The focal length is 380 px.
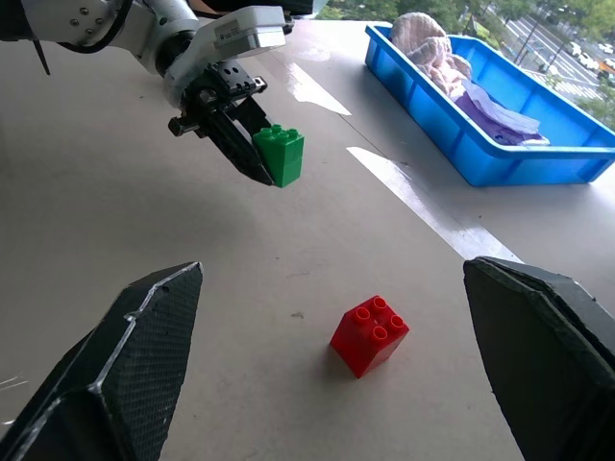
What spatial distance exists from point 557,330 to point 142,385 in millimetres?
73

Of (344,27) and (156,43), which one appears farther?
(344,27)

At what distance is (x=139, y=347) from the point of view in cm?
6.6

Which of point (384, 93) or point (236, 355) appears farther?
point (384, 93)

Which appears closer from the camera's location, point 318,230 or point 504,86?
point 318,230

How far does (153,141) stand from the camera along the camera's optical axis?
355 mm

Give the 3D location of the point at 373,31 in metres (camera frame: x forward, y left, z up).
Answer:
(0.548, -0.101, 0.291)

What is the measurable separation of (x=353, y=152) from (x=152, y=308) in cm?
36.7

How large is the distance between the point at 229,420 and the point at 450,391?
135 millimetres

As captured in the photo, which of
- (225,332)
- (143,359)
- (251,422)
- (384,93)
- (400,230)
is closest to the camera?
(143,359)

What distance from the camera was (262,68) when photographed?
518mm

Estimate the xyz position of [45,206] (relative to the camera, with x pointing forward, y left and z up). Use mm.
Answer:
(279, 193, 18)

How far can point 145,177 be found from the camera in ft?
1.050

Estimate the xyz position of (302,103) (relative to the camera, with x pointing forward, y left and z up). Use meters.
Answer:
(0.471, 0.002, 0.159)

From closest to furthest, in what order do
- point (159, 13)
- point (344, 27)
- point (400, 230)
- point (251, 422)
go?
point (251, 422) → point (159, 13) → point (400, 230) → point (344, 27)

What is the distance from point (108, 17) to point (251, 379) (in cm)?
27.5

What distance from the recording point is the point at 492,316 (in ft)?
0.278

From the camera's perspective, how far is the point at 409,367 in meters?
0.242

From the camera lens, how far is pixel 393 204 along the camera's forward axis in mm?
364

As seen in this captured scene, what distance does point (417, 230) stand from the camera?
0.343 meters

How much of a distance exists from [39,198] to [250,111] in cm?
17.4

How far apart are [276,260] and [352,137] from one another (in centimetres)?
21.4

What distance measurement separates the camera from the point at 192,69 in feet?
0.900
